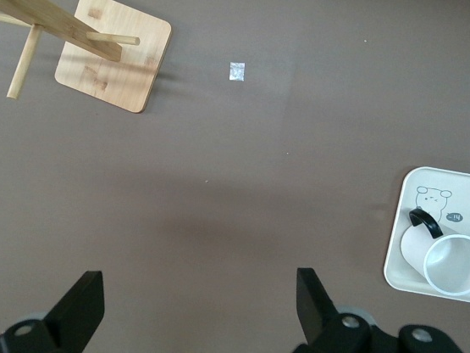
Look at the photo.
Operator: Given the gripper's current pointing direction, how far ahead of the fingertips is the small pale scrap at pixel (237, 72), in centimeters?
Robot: Approximately 40.0 centimeters
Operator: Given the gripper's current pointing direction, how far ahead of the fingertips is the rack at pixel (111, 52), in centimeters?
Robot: Approximately 36.4 centimeters
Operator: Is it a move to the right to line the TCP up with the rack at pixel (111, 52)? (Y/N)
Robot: N
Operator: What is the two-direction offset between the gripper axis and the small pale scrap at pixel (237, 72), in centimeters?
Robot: Right: 3.4 centimeters / up: 16.2 centimeters
